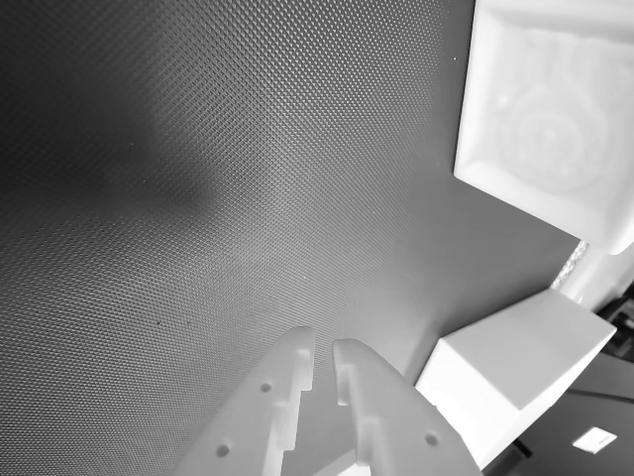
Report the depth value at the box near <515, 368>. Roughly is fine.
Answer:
~347 millimeters
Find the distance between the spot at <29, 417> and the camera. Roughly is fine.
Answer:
~170 millimeters
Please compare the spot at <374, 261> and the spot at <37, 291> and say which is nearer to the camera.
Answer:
the spot at <37, 291>
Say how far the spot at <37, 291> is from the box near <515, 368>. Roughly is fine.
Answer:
~392 millimeters
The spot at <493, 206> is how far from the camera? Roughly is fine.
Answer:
~287 millimeters
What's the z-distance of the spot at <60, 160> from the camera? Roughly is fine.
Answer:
~120 millimeters
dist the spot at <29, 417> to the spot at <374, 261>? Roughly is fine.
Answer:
~215 millimeters
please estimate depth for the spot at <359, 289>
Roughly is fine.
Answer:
~253 millimeters
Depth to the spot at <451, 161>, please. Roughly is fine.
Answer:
~227 millimeters
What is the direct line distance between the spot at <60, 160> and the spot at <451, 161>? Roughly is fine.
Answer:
~209 millimeters
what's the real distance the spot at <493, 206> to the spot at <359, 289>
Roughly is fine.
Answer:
~137 millimeters
